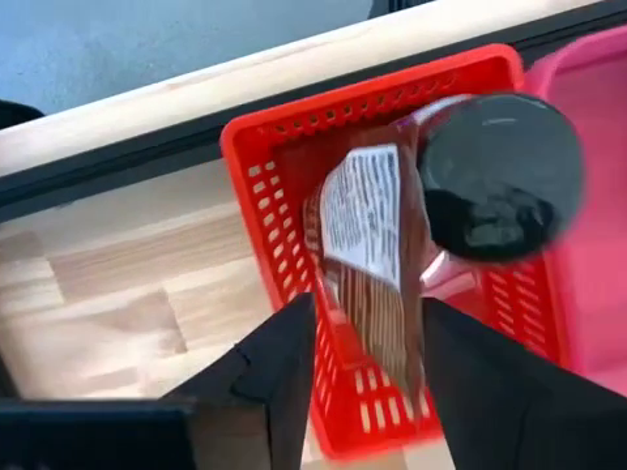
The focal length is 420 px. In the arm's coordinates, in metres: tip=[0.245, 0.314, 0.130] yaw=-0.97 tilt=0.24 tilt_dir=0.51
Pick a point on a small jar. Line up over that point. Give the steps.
Small jar: pixel (434, 219)
Spot straight below the gripper: (359, 291)
Gap right in the image ≈ 0.016 m
Gap up in the image ≈ 0.024 m
Image right, in the arm's axes = (cos(yaw), sin(yaw)) = (cos(-0.97), sin(-0.97)) = (0.565, -0.825)
Image up, in the arm's axes = (-sin(yaw), cos(yaw)) = (0.825, 0.565)
Move = gap right × image right + gap up × image up = 0.016 × (0.565, -0.825) + 0.024 × (0.825, 0.565) = (0.029, 0.000) m
Goal = tip + move = (0.245, 0.314) + (0.029, 0.000) = (0.274, 0.314) m
Length of the move = √(0.029² + 0.000²) = 0.029 m
Lined up before moving (within 0.02 m)? 0.029 ≥ 0.02, so no
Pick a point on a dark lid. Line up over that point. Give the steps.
Dark lid: pixel (502, 176)
Spot straight below the gripper: (359, 291)
Gap right in the image ≈ 0.032 m
Gap up in the image ≈ 0.035 m
Image right, in the arm's axes = (cos(yaw), sin(yaw)) = (cos(-0.97), sin(-0.97)) = (0.565, -0.825)
Image up, in the arm's axes = (-sin(yaw), cos(yaw)) = (0.825, 0.565)
Move = gap right × image right + gap up × image up = 0.032 × (0.565, -0.825) + 0.035 × (0.825, 0.565) = (0.047, -0.007) m
Goal = tip + move = (0.245, 0.314) + (0.047, -0.007) = (0.292, 0.307) m
Length of the move = √(0.047² + (-0.007)²) = 0.048 m
Lined up before moving (within 0.02 m)? 0.048 ≥ 0.02, so no
